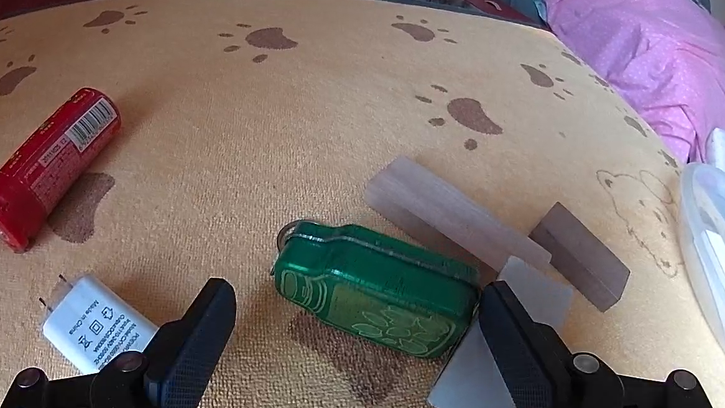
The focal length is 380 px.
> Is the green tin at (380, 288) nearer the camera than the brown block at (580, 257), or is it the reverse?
The green tin is closest.
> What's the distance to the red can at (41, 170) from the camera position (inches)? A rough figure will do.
Close to 5 in.
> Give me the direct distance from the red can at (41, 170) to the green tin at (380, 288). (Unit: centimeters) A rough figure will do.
It comes to 15 cm.
